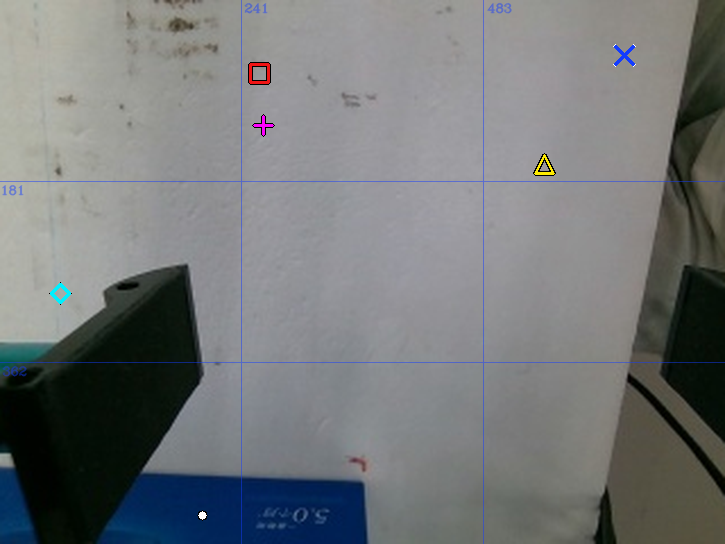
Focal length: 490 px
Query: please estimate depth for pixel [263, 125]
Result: 23.1 centimetres
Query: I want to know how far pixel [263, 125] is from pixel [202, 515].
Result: 18.8 centimetres
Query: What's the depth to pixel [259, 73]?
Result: 22.6 centimetres
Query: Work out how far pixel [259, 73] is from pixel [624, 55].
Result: 17.4 centimetres
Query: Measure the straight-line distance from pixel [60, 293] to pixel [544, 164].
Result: 24.4 centimetres
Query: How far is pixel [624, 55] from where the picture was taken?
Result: 23.0 centimetres
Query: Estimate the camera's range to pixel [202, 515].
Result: 23.9 centimetres
